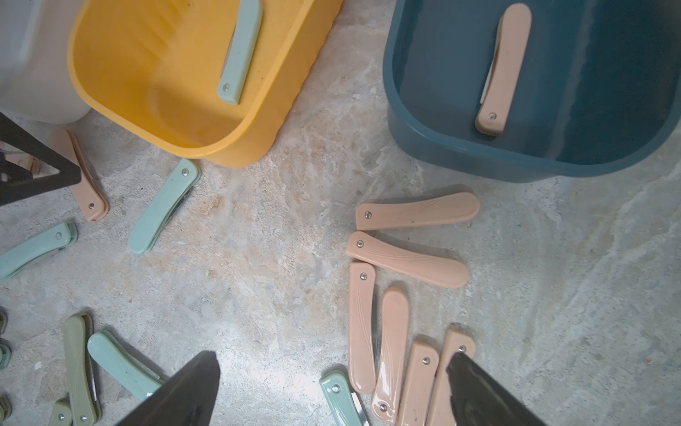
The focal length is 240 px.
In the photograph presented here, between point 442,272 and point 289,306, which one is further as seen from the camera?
point 289,306

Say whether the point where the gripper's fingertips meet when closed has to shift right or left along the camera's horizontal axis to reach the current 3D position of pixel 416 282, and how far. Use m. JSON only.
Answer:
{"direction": "right", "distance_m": 0.073}

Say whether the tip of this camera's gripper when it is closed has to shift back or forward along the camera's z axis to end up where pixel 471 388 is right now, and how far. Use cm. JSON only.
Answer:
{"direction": "back", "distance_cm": 1.8}

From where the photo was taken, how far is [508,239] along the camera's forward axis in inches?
7.86

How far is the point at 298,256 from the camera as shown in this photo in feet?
0.72

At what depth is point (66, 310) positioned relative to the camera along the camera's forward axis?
249 mm

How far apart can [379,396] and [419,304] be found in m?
0.08

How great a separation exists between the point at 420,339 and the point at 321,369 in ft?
0.29

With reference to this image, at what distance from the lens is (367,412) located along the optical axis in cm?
20.4

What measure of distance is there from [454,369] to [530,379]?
16.7 centimetres

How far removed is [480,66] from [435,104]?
0.160 ft

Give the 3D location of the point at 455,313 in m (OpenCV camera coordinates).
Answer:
(0.105, 0.070, 0.201)

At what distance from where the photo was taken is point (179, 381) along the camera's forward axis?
75 millimetres

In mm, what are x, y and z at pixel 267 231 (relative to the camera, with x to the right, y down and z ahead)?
(-61, 6, 227)

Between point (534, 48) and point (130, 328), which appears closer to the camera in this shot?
point (534, 48)

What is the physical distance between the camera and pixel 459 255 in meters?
0.20

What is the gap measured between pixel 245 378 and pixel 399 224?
19.0 cm

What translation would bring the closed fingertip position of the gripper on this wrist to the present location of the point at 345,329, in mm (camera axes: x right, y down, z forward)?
(12, 36, 115)

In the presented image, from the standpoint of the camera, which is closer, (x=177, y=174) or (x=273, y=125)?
(x=273, y=125)

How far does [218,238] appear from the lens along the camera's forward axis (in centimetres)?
23.3

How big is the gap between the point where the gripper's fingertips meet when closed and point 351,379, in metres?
0.13

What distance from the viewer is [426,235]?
20.8 cm

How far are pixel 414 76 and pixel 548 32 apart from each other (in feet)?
0.37

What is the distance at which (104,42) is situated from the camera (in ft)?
0.64

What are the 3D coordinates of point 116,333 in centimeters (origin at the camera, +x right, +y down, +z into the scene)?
(-21.6, 10.2, 24.0)
